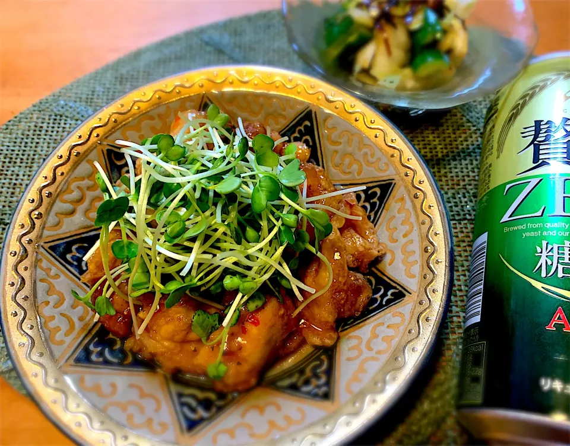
Comparing the golden brown fried chicken at <340, 257> with the barcode on can by longest dimension, the larger is the golden brown fried chicken.
The segment joining the barcode on can at <476, 281> and the white sprout stem at <326, 286> has a length of 0.06 m.
The fried chicken piece at <199, 356> and the sliced cucumber at <430, 63> differ in depth, and the closer of them is the fried chicken piece.
The depth of the white sprout stem at <326, 286> is 0.19 m.
